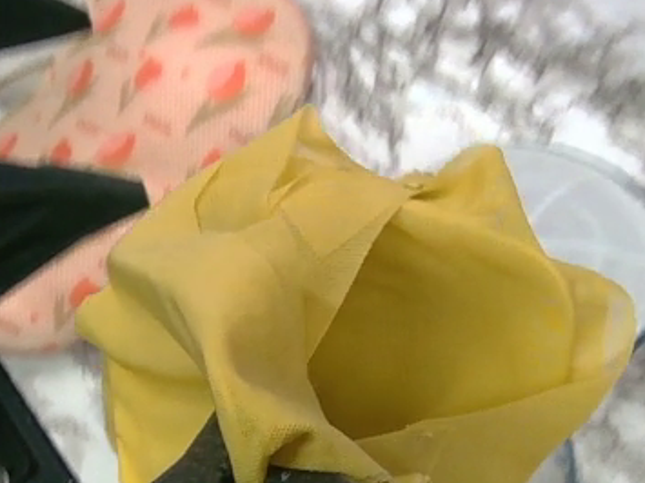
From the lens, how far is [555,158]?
45.8 cm

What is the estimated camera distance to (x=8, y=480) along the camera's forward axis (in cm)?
49.6

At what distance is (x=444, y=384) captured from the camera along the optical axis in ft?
0.546

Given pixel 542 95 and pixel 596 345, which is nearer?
pixel 596 345

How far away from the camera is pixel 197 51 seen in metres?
0.508

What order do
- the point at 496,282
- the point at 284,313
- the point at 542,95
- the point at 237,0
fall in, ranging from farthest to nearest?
the point at 237,0
the point at 542,95
the point at 496,282
the point at 284,313

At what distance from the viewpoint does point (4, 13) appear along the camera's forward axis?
1.021 feet

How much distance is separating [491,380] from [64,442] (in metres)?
0.405

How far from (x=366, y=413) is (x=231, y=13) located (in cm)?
40.0

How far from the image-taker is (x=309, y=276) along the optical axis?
0.141 metres

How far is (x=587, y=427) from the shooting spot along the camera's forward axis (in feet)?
1.309

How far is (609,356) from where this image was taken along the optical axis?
159mm

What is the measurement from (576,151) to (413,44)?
130 mm

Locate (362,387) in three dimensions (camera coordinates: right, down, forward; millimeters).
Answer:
(8, 31, 166)

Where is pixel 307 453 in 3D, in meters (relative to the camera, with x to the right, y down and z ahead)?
(-0.002, 0.029, 0.105)

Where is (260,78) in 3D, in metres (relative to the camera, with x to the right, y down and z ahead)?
(-0.039, -0.100, 0.501)

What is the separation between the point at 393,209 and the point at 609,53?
1.205 ft

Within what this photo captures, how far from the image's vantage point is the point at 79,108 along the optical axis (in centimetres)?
53.0

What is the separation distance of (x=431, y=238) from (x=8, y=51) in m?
0.240

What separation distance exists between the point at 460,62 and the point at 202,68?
0.528 feet

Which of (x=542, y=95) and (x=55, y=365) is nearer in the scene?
(x=542, y=95)

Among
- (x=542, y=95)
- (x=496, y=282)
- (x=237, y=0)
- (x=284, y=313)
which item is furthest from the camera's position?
(x=237, y=0)
